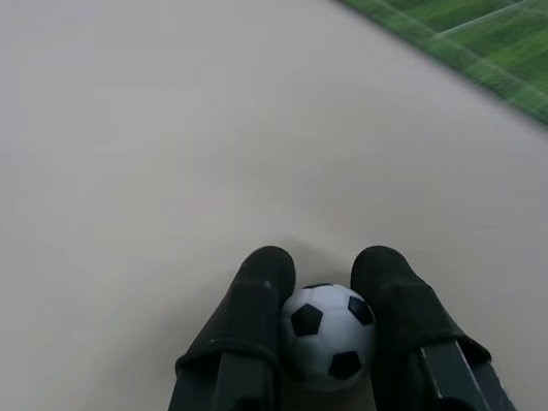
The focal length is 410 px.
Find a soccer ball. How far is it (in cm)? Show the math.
Location: (325, 333)
Edge pixels: (328, 284), (328, 390)
Apparent size = 390 - 284 = 106 px
Real size: about 2.0 cm
Distance from the camera = focal length * real size / apparent size = 410 * 2.0 / 106 = 7.7 cm
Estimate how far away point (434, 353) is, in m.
0.062
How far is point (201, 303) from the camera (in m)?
0.103
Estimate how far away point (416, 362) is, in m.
0.062
